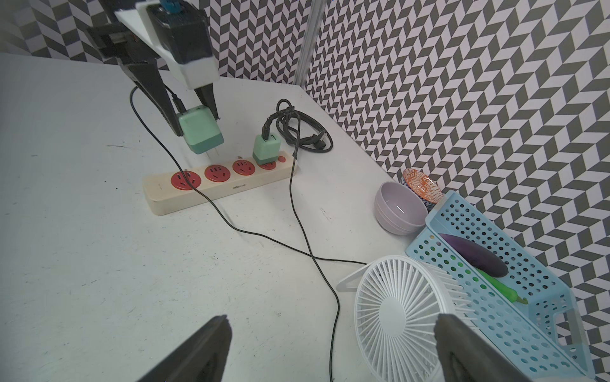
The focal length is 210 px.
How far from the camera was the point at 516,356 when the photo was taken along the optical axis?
1.072ft

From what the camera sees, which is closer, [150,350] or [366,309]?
[150,350]

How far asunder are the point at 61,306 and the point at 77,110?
1.059 feet

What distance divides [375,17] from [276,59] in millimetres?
351

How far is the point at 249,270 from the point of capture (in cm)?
29.3

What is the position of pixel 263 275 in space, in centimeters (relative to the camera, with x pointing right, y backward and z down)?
(-7.1, -29.6, 10.1)

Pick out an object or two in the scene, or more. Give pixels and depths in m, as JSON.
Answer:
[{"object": "power strip", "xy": [231, 189], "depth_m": 0.360}]

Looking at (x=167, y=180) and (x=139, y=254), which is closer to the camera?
(x=139, y=254)

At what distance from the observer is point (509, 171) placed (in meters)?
0.442

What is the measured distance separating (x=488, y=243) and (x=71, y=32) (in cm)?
99.7

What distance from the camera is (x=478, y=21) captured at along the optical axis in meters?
0.429

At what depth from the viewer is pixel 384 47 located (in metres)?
0.579

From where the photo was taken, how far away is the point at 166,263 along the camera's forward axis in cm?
26.0

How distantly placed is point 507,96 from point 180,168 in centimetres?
61.4

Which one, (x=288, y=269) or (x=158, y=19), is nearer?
(x=158, y=19)

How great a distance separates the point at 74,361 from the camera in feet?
0.608

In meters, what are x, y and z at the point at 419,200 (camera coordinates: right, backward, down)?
(0.242, -0.492, 0.007)

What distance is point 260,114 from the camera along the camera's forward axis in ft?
1.914
